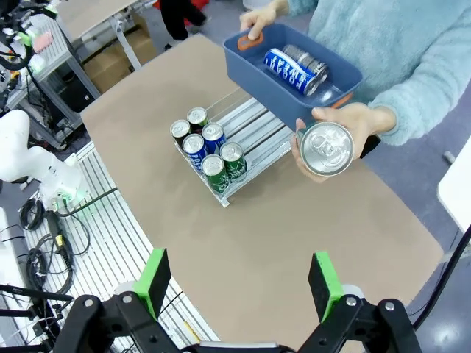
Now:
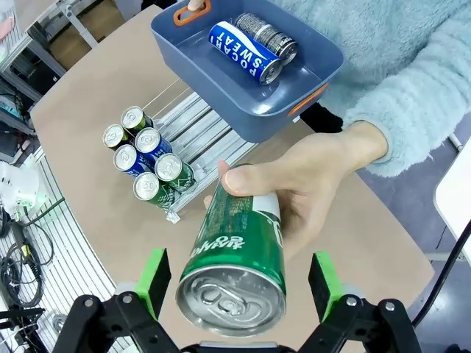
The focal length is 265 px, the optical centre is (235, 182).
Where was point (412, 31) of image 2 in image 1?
[409, 55]
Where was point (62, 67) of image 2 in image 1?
[94, 86]
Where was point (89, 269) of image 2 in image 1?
[127, 259]
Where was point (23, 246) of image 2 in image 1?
[58, 236]
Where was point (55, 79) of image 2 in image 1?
[87, 97]
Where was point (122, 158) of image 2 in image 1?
[190, 144]
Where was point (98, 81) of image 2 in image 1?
[153, 91]
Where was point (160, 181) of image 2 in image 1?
[225, 161]
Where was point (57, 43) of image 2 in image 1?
[90, 64]
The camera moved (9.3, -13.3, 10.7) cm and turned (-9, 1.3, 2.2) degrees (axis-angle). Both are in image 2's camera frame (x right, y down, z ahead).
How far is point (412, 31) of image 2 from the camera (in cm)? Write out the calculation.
Match in image 1: (409, 55)
Lens distortion: too large to triangulate
Depth ≈ 29.4 cm
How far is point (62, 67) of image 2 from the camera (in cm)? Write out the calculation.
Match in image 1: (94, 86)
Lens distortion: too large to triangulate
Depth ≈ 149.8 cm
